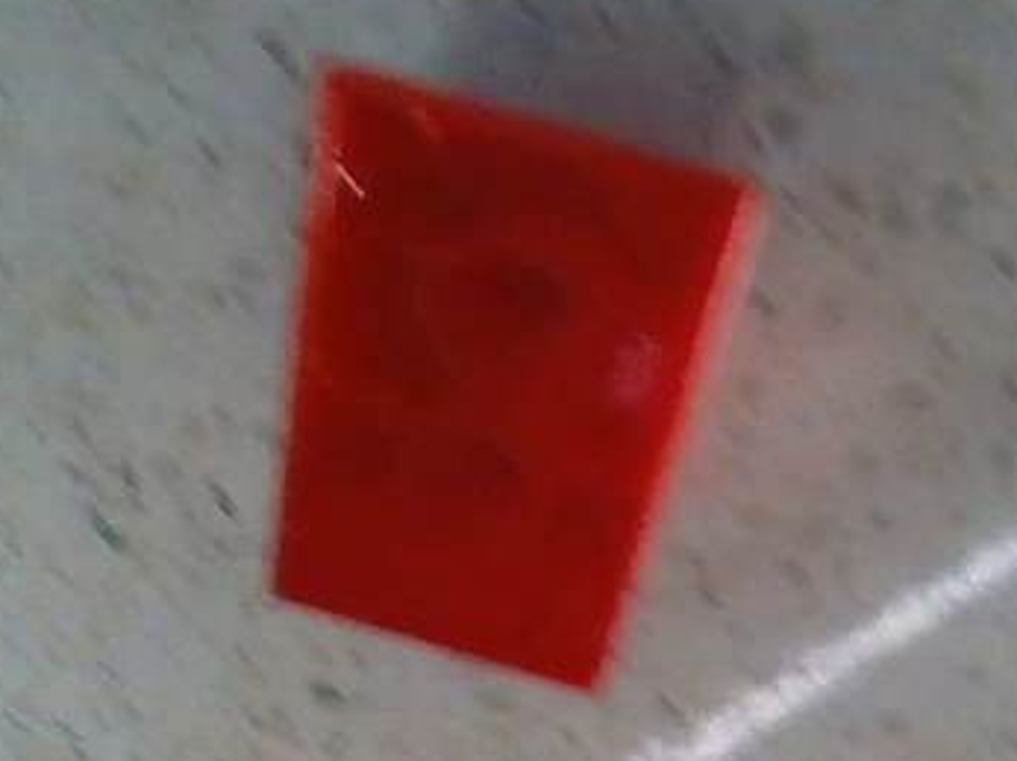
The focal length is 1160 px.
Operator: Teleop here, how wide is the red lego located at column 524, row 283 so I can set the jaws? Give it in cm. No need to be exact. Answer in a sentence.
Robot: The span of the red lego located at column 524, row 283 from edge to edge is 3 centimetres.
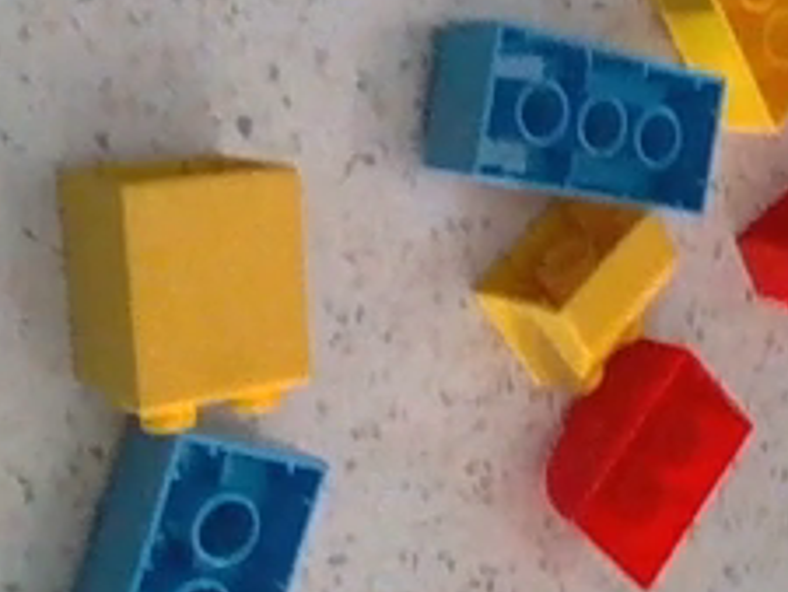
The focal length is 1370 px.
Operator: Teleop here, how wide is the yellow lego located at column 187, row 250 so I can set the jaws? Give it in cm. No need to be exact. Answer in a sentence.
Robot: The span of the yellow lego located at column 187, row 250 from edge to edge is 4 centimetres.
